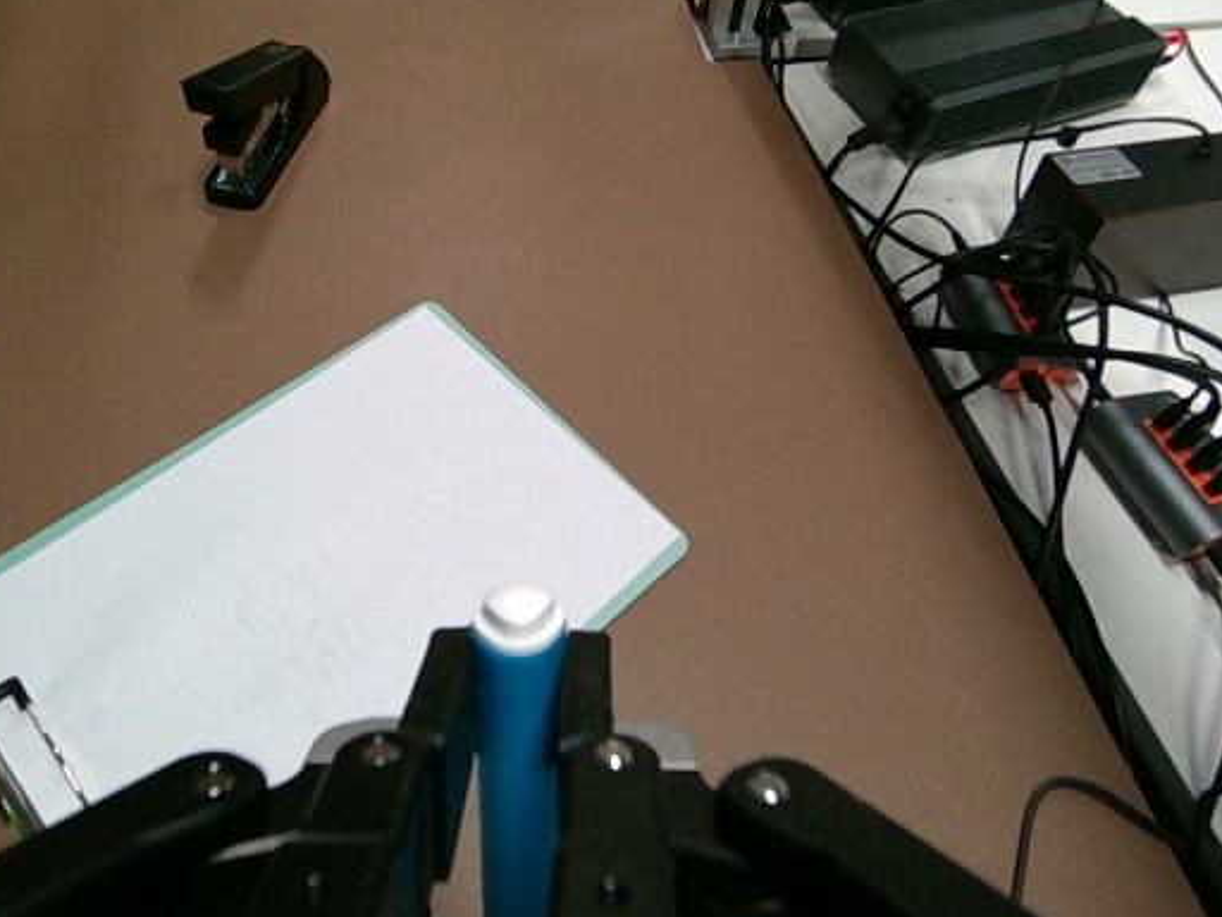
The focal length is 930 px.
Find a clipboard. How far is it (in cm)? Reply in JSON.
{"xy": [242, 602], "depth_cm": 44.4}
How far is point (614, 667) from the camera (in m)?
0.44
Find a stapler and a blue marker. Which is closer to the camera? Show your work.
Stapler: pixel (258, 99), depth ≈ 59.2 cm
Blue marker: pixel (519, 626), depth ≈ 14.3 cm
Comparison: 14.3 < 59.2
Closer to the camera: blue marker
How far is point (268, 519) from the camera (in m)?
0.47
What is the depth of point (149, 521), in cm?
46.6
